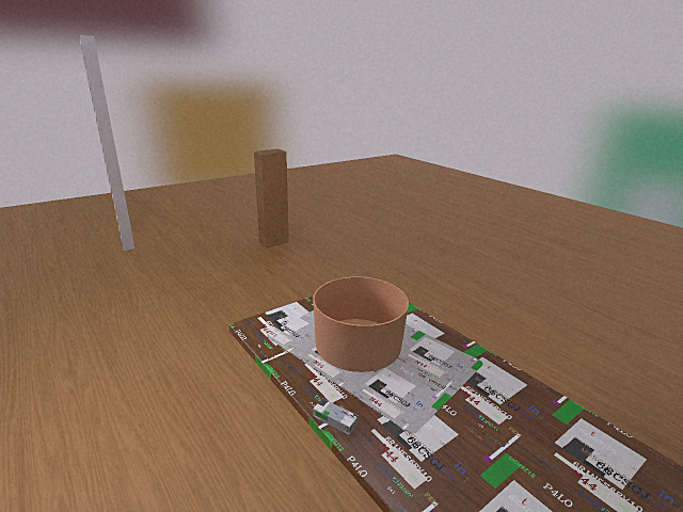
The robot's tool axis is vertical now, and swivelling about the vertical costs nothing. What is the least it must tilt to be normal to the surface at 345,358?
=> ~87 degrees.
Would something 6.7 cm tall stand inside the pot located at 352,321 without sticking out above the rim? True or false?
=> True.
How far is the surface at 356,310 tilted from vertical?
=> ~3 degrees.
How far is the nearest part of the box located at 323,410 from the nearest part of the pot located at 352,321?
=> ~13.0 cm.
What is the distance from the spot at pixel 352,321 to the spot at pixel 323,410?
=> ~37.2 cm.
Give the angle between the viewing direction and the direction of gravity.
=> ~65 degrees.
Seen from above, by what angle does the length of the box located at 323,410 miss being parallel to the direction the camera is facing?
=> ~59 degrees.
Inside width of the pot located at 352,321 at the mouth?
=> ~23.8 cm.
